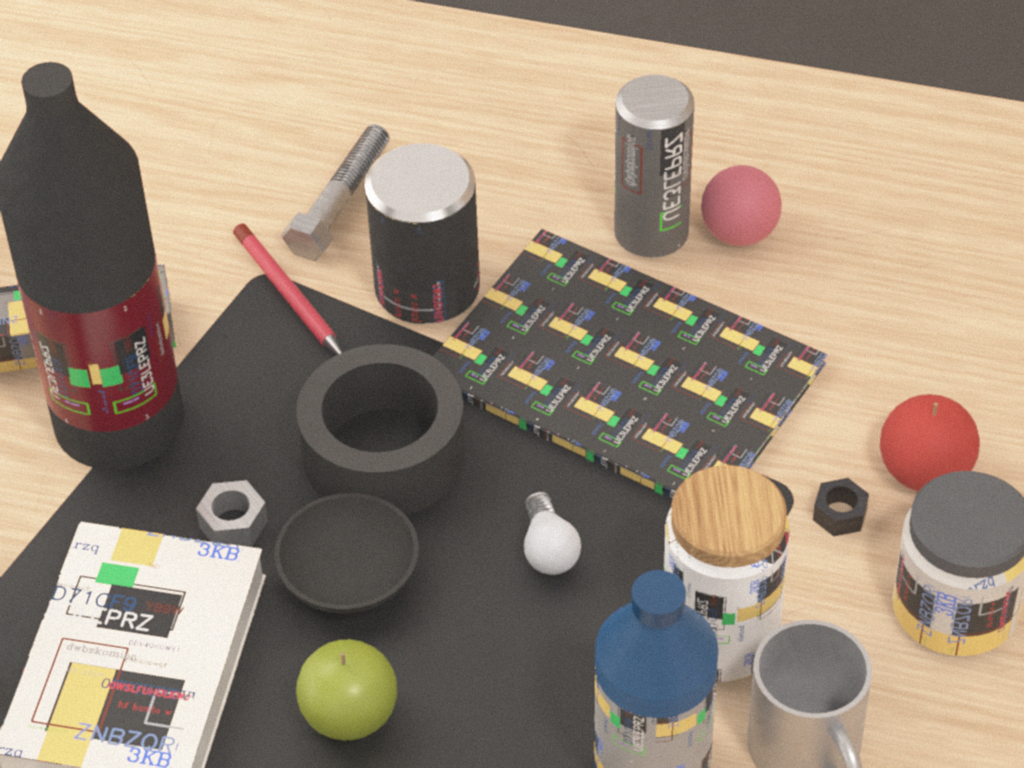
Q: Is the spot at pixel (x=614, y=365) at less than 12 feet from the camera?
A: yes
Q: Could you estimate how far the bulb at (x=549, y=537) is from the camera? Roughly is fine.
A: 5 feet
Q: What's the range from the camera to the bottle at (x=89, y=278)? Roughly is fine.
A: 5 feet
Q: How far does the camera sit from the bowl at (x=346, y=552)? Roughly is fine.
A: 6 feet
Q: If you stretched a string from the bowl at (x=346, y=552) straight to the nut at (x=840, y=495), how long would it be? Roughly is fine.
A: 1 foot
